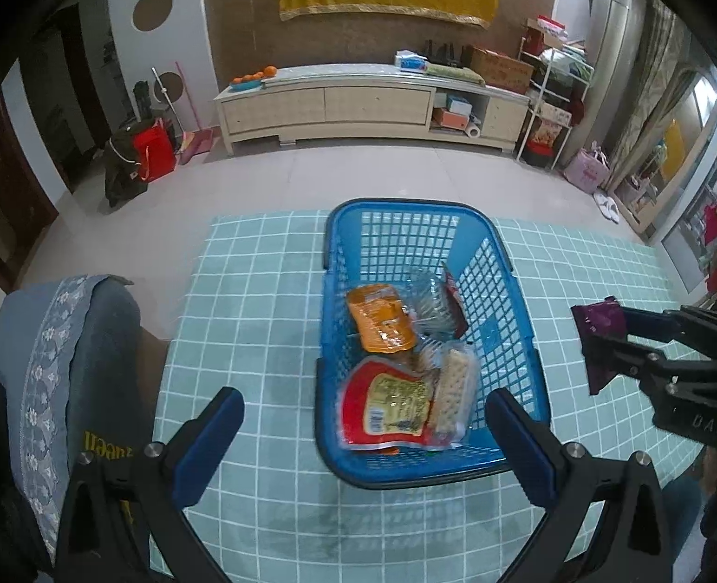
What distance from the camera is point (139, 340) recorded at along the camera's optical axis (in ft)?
1.638

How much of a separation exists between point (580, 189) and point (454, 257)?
71.28 inches

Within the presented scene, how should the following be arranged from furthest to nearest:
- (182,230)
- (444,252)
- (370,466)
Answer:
(182,230) → (444,252) → (370,466)

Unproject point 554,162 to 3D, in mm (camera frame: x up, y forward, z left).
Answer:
(852, 1383, -1256)

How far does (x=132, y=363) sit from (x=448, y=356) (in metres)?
0.613

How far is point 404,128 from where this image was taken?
135.0 cm

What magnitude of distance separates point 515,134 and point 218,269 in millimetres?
1747

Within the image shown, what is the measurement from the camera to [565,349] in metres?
0.330

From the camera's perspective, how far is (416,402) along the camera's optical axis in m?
0.243

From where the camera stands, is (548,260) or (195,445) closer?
(195,445)

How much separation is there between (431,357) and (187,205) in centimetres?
136.0

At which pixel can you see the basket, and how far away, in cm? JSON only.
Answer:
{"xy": [432, 476], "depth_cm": 15.1}

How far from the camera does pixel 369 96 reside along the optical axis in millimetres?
1189

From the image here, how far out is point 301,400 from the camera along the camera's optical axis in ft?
0.972

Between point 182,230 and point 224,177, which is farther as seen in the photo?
point 224,177

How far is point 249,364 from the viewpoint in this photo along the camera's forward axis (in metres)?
0.318

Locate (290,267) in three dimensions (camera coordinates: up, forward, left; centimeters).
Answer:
(3.4, 39.7, 9.6)

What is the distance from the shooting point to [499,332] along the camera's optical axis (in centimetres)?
25.3
